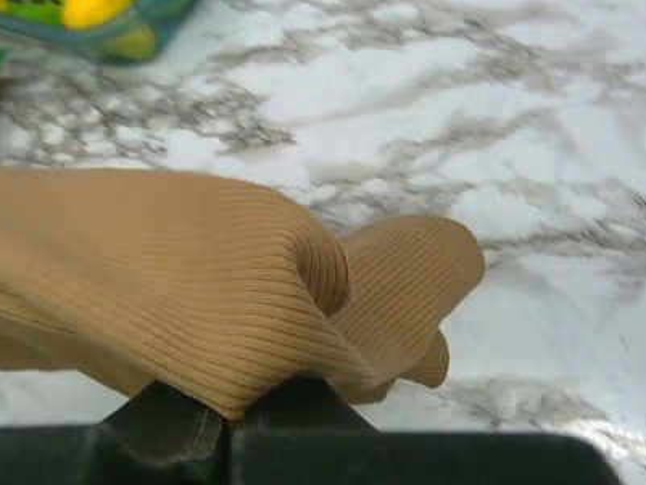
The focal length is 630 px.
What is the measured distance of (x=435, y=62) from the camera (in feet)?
1.747

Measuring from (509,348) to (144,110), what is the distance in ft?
1.279

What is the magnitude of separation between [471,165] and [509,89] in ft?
0.236

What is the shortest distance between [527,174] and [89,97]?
42.2 centimetres

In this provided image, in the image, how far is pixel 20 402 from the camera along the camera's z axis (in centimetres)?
51.3

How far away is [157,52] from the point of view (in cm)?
61.5

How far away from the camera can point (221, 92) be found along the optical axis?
0.578 m

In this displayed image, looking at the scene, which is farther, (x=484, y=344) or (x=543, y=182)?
(x=543, y=182)

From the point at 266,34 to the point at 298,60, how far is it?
0.049 metres

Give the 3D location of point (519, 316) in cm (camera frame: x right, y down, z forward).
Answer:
(13.3, 5.0, 44.1)

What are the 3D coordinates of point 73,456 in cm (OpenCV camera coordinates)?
(-1.3, 1.2, 3.3)

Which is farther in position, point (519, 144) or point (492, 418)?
point (519, 144)

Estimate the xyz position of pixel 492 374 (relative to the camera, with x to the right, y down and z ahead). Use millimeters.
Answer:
(112, 88, 432)

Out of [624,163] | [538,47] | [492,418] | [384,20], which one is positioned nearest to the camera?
[492,418]

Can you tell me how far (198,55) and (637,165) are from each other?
0.390 meters

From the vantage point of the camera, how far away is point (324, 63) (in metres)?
0.560

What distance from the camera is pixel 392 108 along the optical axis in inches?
20.72

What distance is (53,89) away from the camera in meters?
0.636

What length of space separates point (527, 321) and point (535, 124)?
15.3cm

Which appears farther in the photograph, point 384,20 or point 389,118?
point 384,20

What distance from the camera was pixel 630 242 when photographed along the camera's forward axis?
44.2 cm

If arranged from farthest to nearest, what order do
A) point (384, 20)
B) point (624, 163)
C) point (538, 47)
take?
point (384, 20) → point (538, 47) → point (624, 163)

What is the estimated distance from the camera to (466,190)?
0.484 metres
